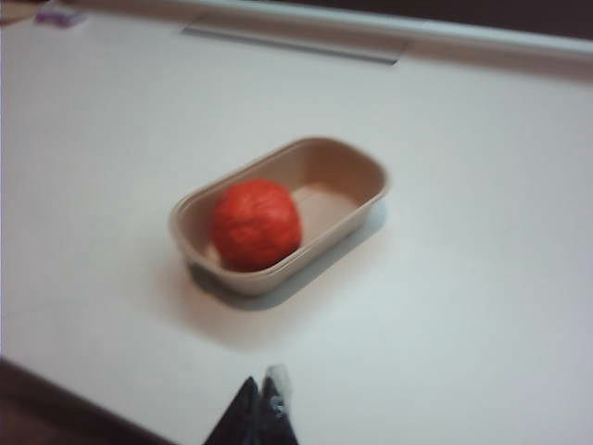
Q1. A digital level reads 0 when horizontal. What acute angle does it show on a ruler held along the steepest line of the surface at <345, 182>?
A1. approx. 68 degrees

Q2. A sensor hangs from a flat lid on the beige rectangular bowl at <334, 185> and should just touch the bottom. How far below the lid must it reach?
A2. approx. 4.6 centimetres

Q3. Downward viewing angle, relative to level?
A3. approx. 45 degrees

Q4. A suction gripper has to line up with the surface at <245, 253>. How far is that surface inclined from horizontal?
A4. approx. 67 degrees

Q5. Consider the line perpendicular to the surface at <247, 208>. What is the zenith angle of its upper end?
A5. approx. 14 degrees

